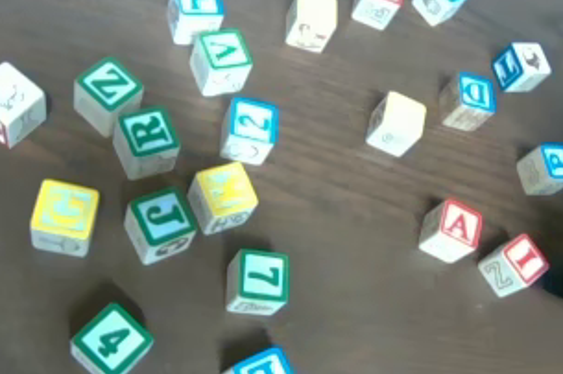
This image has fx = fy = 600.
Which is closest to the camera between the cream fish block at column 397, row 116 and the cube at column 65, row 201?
cube

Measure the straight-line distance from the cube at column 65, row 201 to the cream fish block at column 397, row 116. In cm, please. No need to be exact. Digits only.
23

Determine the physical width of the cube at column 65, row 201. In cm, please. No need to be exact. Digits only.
3

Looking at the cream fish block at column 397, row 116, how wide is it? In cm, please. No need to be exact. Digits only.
4

